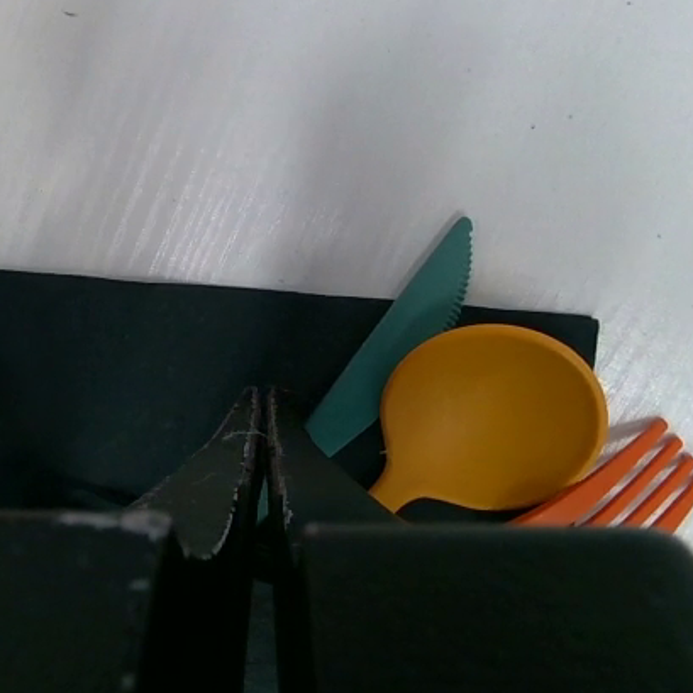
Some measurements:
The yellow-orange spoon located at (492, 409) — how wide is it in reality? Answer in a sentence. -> To grasp the yellow-orange spoon located at (492, 409), the gripper must open about 43 mm.
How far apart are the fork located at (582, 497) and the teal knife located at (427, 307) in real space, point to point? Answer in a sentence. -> Between the fork located at (582, 497) and the teal knife located at (427, 307), the distance is 48 mm.
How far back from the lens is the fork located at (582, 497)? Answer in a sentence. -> The fork located at (582, 497) lies at roughly 129 mm from the camera.
